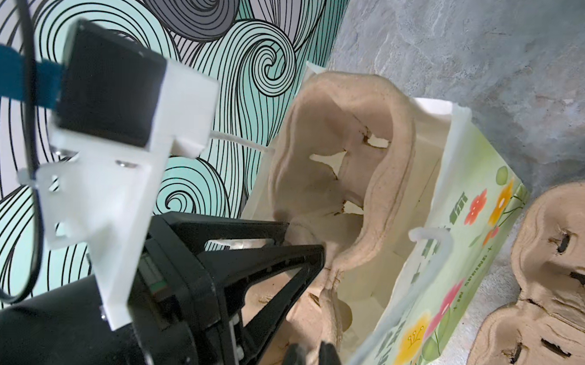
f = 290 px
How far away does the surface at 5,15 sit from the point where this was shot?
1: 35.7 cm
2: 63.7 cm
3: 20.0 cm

1

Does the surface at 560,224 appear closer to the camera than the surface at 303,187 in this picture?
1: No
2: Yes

1

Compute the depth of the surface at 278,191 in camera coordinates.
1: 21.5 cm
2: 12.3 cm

1

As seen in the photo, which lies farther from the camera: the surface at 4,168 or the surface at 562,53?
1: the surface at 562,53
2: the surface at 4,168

2

